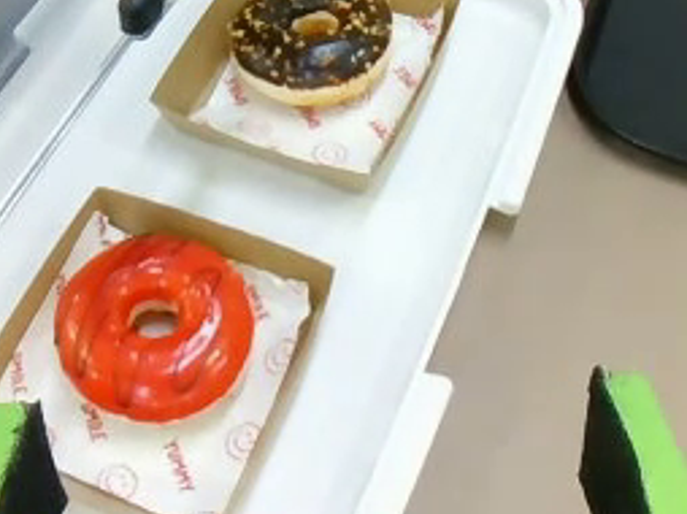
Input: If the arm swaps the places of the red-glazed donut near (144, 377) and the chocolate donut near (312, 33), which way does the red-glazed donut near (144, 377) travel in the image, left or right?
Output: right
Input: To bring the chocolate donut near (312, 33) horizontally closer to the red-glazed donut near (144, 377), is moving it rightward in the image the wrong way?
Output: yes
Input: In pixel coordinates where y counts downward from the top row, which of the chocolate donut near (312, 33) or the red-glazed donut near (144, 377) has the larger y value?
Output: the red-glazed donut
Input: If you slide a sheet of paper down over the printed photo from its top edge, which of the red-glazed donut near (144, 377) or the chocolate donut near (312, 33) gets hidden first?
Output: the chocolate donut
